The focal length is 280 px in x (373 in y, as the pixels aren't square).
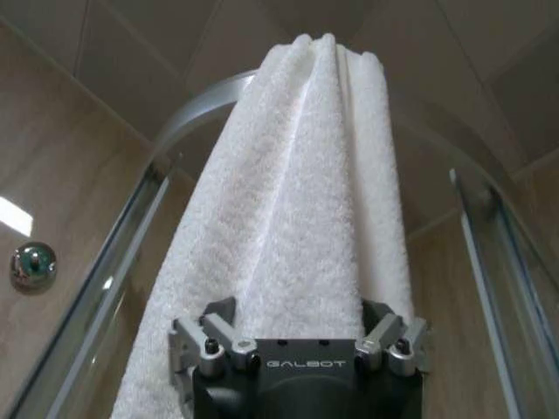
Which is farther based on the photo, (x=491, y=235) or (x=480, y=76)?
(x=480, y=76)

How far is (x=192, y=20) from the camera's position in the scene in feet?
2.56

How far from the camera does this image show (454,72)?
0.74 meters

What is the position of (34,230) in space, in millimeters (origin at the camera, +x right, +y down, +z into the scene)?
(-663, 28, 762)

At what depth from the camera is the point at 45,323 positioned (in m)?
0.71

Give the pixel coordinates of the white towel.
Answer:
(297, 175)

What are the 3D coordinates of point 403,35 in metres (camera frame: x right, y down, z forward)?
(0.316, -0.346, 0.715)

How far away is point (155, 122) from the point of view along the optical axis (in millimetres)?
985

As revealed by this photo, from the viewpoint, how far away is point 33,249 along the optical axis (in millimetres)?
739

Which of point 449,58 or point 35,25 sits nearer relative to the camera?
point 449,58

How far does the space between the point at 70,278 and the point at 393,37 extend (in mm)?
992

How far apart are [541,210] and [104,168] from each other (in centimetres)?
133.7

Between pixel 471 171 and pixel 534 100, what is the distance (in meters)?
0.48

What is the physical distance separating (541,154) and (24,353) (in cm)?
143.8

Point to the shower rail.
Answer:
[188,109]

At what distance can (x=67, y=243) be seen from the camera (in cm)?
79.9

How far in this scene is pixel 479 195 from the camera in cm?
47.3

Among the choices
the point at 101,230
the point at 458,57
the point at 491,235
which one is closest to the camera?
the point at 491,235

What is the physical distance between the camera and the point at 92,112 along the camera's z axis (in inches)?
37.65
